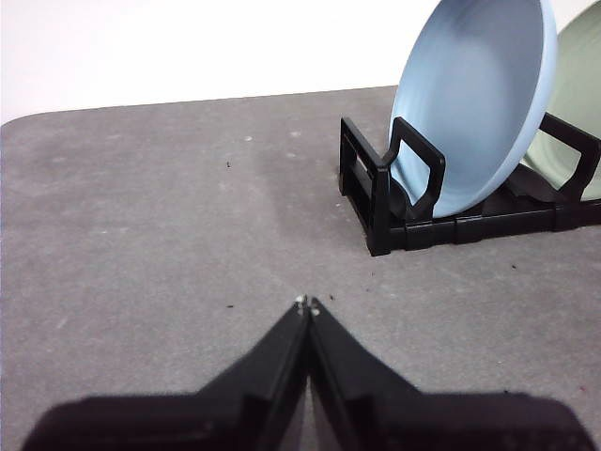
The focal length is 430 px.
is the camera less than 20 centimetres away from the blue plate near (474, 104)
A) No
B) Yes
-> A
I want to know how far point (4, 388) is from the camera.
A) 49.4 centimetres
B) 197.5 centimetres
C) 98.8 centimetres
D) 24.7 centimetres
-> D
Depth of point (552, 285) from the viewer?
A) 64.2 centimetres
B) 7.1 centimetres
C) 14.8 centimetres
D) 30.8 centimetres
-> D
